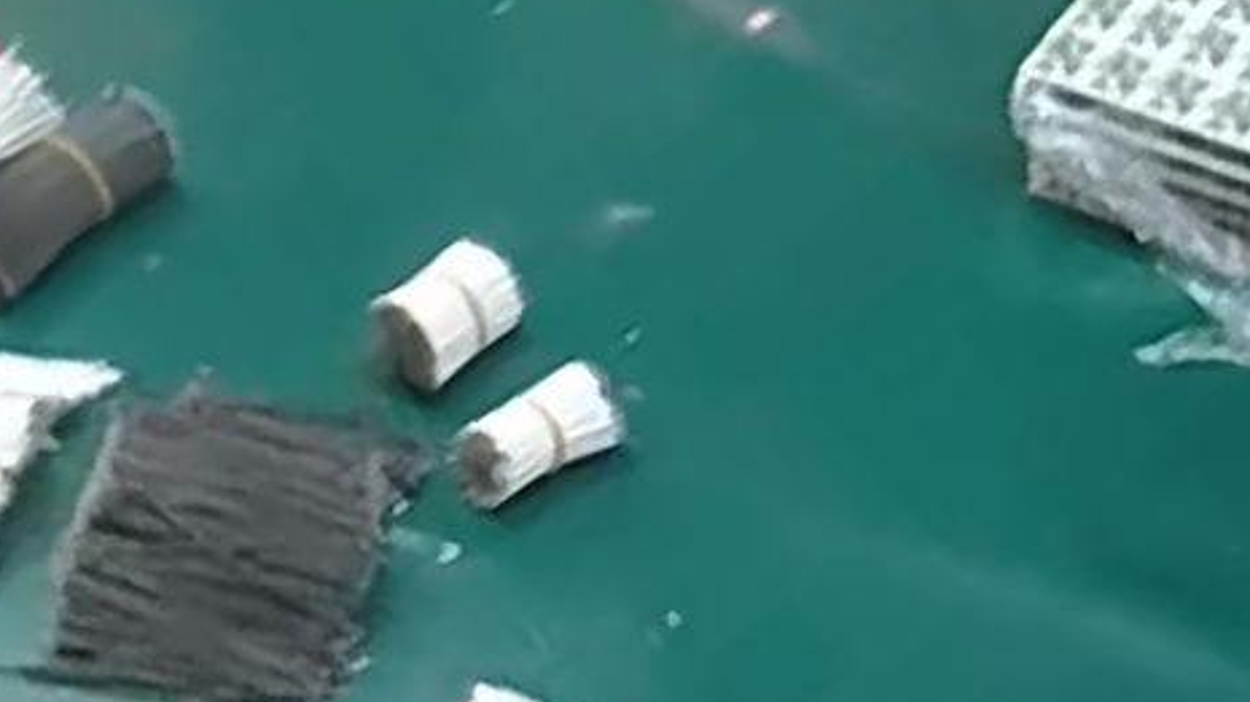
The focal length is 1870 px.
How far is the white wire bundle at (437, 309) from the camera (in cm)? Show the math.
Edges: (386, 361), (513, 268)
Real span ≈ 5.3 cm
Span in the image = √((513 − 386)² + (361 − 268)²) = 157 px
Depth = focal length × real span ÷ span in the image = 1870 × 5.3 ÷ 157 = 63.1 cm
